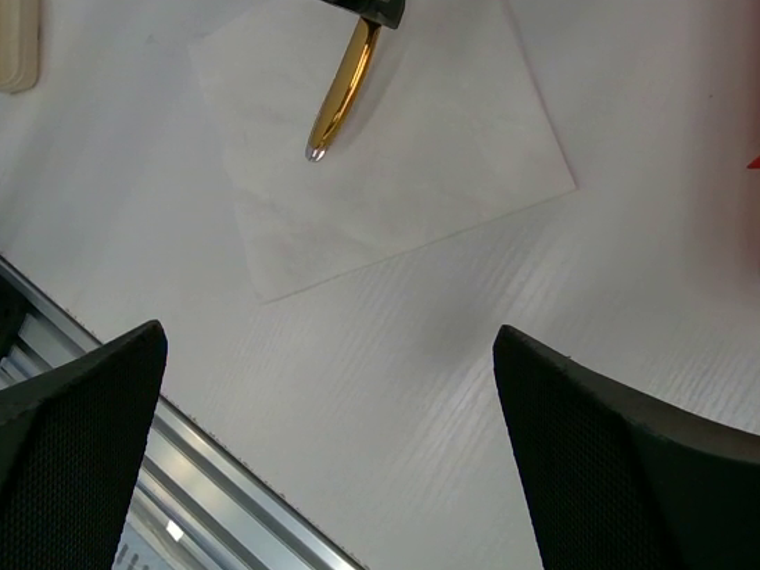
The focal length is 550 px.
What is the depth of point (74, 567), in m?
0.097
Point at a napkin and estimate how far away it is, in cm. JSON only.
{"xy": [444, 149], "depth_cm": 31.3}
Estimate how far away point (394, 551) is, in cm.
31.2
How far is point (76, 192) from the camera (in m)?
0.426
